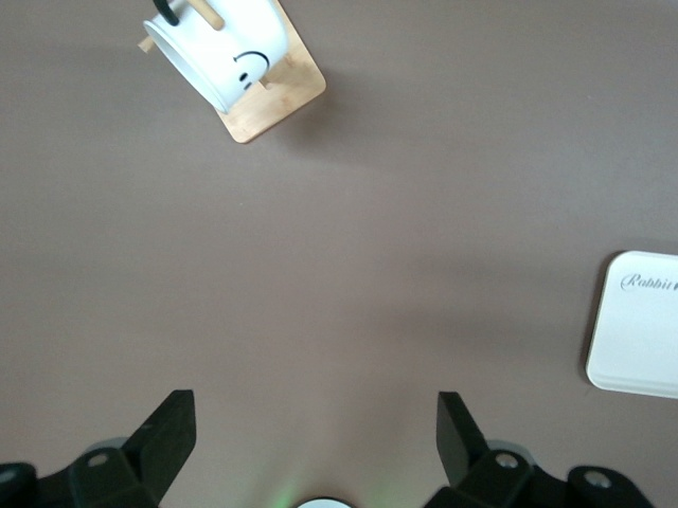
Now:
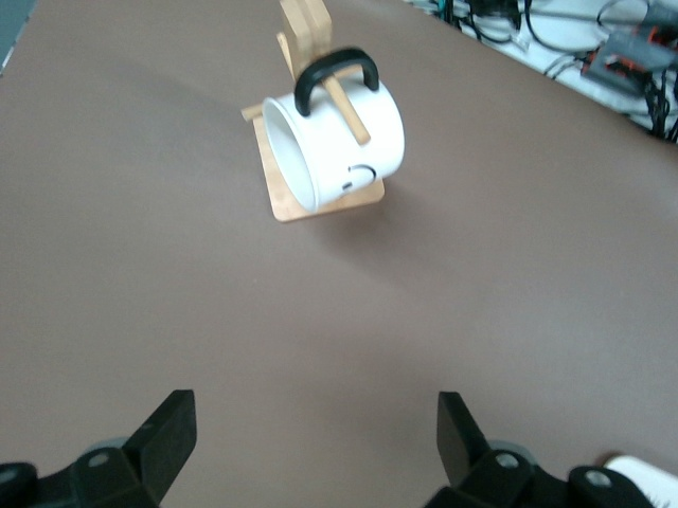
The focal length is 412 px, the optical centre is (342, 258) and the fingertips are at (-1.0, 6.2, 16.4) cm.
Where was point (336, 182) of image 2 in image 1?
[230, 76]
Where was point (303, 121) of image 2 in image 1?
[174, 29]
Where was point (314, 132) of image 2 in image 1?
[187, 37]
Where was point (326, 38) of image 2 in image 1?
out of view
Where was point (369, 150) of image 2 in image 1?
[243, 35]
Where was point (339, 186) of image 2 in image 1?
[236, 80]
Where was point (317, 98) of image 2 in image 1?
[179, 6]
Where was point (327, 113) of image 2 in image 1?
[194, 15]
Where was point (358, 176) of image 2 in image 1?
[248, 64]
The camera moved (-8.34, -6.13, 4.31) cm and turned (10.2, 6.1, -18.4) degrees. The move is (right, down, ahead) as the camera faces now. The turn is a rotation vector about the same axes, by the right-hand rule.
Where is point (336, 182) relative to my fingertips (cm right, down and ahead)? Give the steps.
Same point in image 1: (230, 76)
Lens distortion: small
Corrected for the turn = (230, 76) rotated by (-10.2, -6.1, 18.4) degrees = (241, 122)
Parallax in x = 241 - 336 = -95 px
Pixels from centre = 241 - 342 = -101 px
Depth = (focal length · move right - pixels from centre · move ahead) / parallax = (412 · (-8.34) - (-101) · 4.31) / (-95) = (-3436.08 - (-435.31)) / (-95) = -3000.77 / (-95) = 31.6 cm
Right of the camera = (x - centre x) · depth / focal length = (336 - 342) · 31.6 / 412 = -0.5 cm
Down from the camera = (y - centre y) · depth / focal length = (182 - 258) · 31.6 / 412 = -5.8 cm
From the fingertips = (right, down, depth) - fingertips = (-0.5, -5.8, 31.6) - (-1.0, 6.2, 16.4) = (0.5, -12.0, 15.2) cm
Would closing now pinch that exact spot? no
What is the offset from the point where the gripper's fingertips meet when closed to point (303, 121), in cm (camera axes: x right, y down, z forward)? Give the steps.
Same point in image 1: (174, 29)
Lens distortion: small
Corrected for the turn = (174, 29) rotated by (-10.2, -6.1, 18.4) degrees = (206, 65)
Parallax in x = 206 - 303 = -97 px
Pixels from centre = 206 - 342 = -136 px
Depth = (focal length · move right - pixels from centre · move ahead) / parallax = (412 · (-8.34) - (-136) · 4.31) / (-97) = (-3436.08 - (-586.16)) / (-97) = -2849.92 / (-97) = 29.4 cm
Right of the camera = (x - centre x) · depth / focal length = (303 - 342) · 29.4 / 412 = -2.8 cm
Down from the camera = (y - centre y) · depth / focal length = (121 - 258) · 29.4 / 412 = -9.8 cm
From the fingertips = (right, down, depth) - fingertips = (-2.8, -9.8, 29.4) - (-1.0, 6.2, 16.4) = (-1.8, -16.0, 13.0) cm
Would closing now pinch that exact spot? no
